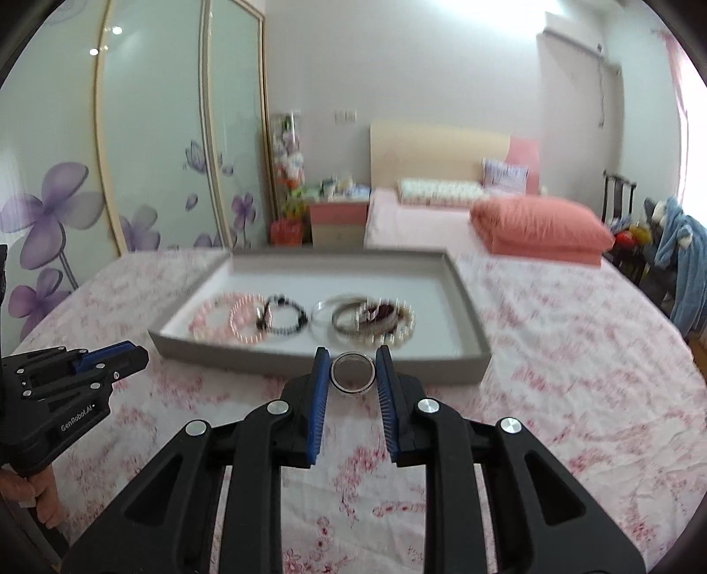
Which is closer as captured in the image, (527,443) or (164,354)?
(527,443)

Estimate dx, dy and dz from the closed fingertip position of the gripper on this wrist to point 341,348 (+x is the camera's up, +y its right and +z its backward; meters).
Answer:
(-0.022, -0.012, -0.123)

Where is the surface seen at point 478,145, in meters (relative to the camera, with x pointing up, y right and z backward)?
(1.150, 1.018, -1.828)

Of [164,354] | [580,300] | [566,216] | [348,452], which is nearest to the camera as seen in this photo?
[348,452]

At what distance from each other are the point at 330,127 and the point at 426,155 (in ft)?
2.671

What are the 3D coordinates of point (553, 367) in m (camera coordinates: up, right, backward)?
(-0.079, 0.197, -0.206)

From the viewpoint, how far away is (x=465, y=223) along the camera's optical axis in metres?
1.466

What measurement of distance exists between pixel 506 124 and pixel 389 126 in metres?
1.022

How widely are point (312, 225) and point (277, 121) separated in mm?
945

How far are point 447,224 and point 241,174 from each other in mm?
1435

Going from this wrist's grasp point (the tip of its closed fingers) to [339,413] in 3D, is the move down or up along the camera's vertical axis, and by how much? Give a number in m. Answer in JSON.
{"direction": "down", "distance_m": 0.060}

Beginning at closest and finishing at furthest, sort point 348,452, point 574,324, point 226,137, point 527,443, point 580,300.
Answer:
1. point 527,443
2. point 348,452
3. point 574,324
4. point 580,300
5. point 226,137

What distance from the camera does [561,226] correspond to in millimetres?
935

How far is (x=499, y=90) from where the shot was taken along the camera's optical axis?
5.244 feet

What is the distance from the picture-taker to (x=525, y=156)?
178.4 cm

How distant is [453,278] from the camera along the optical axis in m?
0.319

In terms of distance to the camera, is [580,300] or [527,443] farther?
[580,300]

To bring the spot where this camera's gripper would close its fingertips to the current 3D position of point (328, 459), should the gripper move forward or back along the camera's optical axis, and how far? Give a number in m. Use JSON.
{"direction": "forward", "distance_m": 0.029}

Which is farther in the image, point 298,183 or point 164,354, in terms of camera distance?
point 298,183

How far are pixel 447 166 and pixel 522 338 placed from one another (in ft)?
6.800

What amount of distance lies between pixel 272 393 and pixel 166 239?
4.179ft

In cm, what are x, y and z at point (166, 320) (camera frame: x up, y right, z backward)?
(-3.8, -20.9, -25.2)

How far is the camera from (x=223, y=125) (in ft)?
4.597

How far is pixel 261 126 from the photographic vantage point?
6.245 feet

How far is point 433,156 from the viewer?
6.345 feet

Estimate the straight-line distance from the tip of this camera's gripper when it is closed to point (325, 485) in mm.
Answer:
94

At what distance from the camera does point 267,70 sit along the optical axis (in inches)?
67.80
